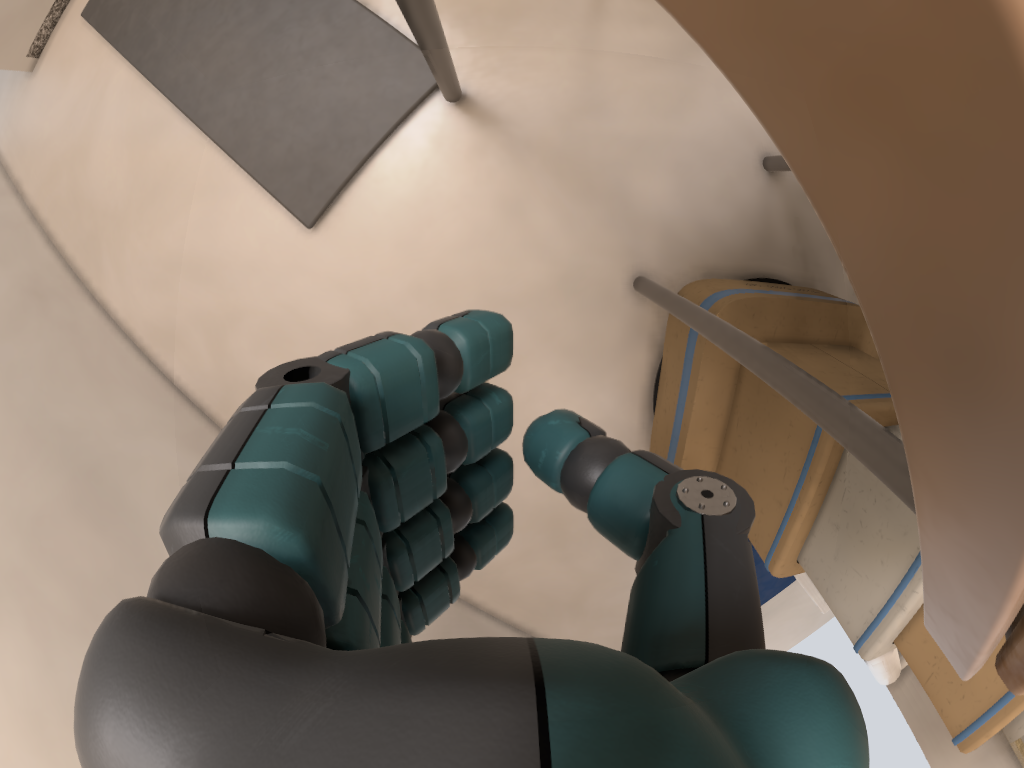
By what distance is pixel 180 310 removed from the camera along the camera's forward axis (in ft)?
2.692

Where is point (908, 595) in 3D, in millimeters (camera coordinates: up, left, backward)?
(-254, -475, -313)

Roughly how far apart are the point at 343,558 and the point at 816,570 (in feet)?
2.337

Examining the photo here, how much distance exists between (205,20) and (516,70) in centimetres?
73.4

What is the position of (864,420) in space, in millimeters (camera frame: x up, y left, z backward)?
(-30, -286, -267)

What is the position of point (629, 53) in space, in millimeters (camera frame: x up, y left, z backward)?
(656, -233, -656)

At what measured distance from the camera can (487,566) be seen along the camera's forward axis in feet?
3.793

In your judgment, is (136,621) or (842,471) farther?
(842,471)

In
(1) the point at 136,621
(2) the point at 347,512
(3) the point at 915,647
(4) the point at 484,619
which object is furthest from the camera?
(4) the point at 484,619

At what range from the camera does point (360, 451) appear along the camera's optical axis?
0.096 m

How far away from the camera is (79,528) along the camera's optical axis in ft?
1.552

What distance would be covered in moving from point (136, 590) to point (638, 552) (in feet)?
2.896

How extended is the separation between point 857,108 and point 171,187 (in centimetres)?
114.5

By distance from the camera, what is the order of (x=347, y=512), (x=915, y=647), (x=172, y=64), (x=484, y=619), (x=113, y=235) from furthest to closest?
(x=484, y=619)
(x=113, y=235)
(x=172, y=64)
(x=915, y=647)
(x=347, y=512)

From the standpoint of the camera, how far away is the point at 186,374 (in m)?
0.886

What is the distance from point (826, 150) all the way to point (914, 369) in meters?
0.053

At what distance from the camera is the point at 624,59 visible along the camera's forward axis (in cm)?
66.2

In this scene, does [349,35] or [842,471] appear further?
[349,35]

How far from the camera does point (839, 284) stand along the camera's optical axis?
0.856m

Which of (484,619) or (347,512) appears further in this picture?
(484,619)

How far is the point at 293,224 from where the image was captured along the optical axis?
2.524 feet

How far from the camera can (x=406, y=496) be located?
120 millimetres

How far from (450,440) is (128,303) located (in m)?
1.210
